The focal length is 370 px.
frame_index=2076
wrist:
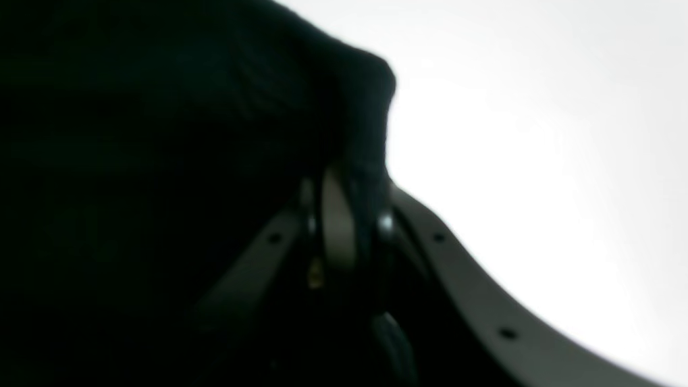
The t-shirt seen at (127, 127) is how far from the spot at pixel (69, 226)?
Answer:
approx. 1.7in
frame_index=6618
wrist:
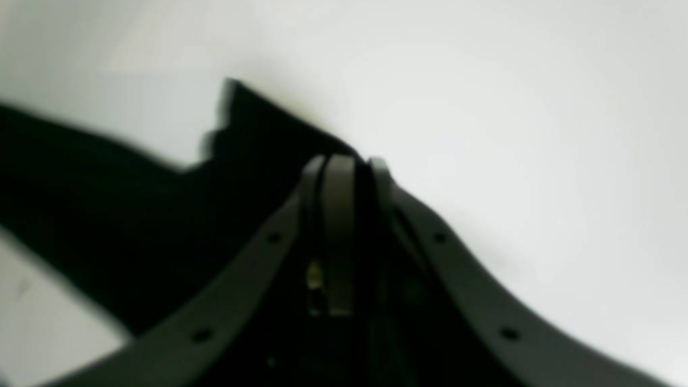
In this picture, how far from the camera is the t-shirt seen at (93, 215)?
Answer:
approx. 10.9in
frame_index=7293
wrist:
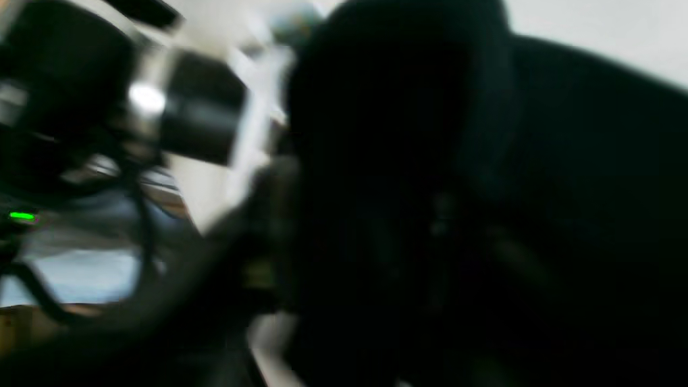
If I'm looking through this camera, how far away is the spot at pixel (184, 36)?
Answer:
approx. 22.4in
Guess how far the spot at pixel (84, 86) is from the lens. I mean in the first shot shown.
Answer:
approx. 5.6in
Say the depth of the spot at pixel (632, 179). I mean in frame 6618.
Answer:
approx. 6.7in
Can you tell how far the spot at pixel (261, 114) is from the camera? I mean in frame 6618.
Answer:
approx. 9.8in
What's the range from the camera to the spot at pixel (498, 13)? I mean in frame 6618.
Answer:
approx. 8.2in
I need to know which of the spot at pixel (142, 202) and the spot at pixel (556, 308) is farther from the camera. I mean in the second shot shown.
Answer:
the spot at pixel (142, 202)
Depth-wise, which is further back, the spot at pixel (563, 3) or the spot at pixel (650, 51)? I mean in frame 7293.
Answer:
the spot at pixel (563, 3)
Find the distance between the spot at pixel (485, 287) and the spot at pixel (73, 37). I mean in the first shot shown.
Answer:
approx. 6.7in
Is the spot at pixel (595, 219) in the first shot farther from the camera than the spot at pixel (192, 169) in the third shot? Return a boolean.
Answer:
false
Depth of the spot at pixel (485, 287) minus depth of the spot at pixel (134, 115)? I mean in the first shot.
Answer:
approx. -3.1in
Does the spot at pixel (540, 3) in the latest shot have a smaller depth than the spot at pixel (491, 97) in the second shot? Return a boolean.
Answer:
false
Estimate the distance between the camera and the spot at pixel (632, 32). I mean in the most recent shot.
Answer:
approx. 8.1in
